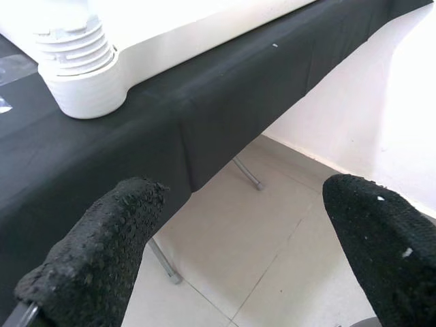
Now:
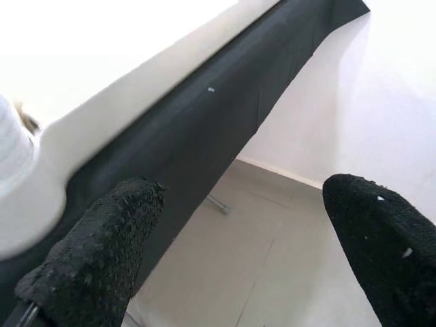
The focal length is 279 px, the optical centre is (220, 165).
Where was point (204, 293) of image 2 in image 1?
[230, 255]
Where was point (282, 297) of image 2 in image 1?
[302, 271]
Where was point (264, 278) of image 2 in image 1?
[287, 252]
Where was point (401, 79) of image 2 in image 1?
out of view
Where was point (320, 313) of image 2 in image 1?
[336, 291]
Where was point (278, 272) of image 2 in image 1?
[302, 248]
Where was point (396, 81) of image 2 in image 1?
out of view
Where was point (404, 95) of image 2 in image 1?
out of view
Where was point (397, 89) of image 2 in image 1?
out of view
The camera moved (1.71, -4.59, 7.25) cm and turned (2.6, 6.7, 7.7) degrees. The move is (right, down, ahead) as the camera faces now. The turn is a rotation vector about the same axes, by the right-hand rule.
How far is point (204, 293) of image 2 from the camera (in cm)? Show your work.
Same point in image 1: (230, 255)
Lens distortion: small
With the camera's turn undone = (230, 255) rotated by (-2.6, -6.7, -7.7) degrees = (210, 269)
Disparity in y = 269 - 293 = -24 px
Pixels from centre = 269 - 165 = 104 px
Depth = (focal length · move down - pixels from centre · move ahead) / disparity = (279 · (-4.59) - 104 · 7.25) / (-24) = (-1280.61 - 754) / (-24) = -2034.61 / (-24) = 84.8 cm
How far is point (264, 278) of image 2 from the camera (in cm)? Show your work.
Same point in image 1: (287, 252)
Lens distortion: small
With the camera's turn undone = (287, 252) rotated by (-2.6, -6.7, -7.7) degrees = (266, 256)
Disparity in y = 256 - 278 = -22 px
Pixels from centre = 256 - 165 = 91 px
Depth = (focal length · move down - pixels from centre · move ahead) / disparity = (279 · (-4.59) - 91 · 7.25) / (-22) = (-1280.61 - 659.75) / (-22) = -1940.36 / (-22) = 88.2 cm
